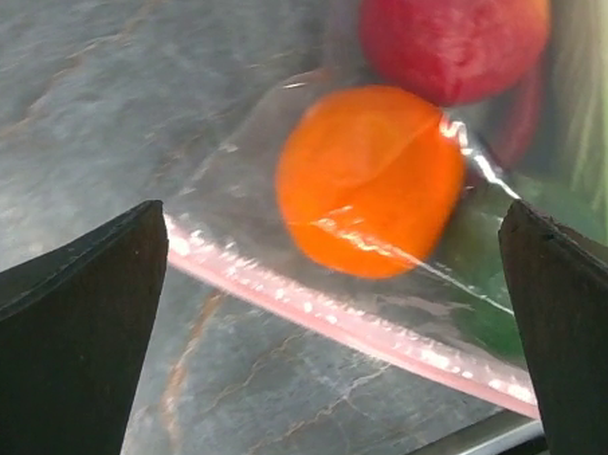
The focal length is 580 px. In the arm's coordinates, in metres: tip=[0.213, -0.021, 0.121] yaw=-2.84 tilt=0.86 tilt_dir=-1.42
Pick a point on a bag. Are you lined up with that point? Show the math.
Bag: pixel (363, 324)
Where the gripper would land, going straight down: (306, 185)
Error right in the image ≈ 0.024 m
Error up in the image ≈ -0.057 m
Image right, in the arm's axes = (cos(yaw), sin(yaw)) = (cos(-2.84), sin(-2.84)) = (-0.955, -0.297)
Image up, in the arm's axes = (-sin(yaw), cos(yaw)) = (0.297, -0.955)
Move = error right · image right + error up · image up = 0.024 · (-0.955, -0.297) + (-0.057) · (0.297, -0.955) = (-0.040, 0.047) m
Goal = tip + move = (0.213, -0.021) + (-0.040, 0.047) = (0.173, 0.026) m
Length of the move = √((-0.040)² + 0.047²) = 0.062 m
Lined up (within 0.02 m)? 0.062 ≥ 0.02, so no
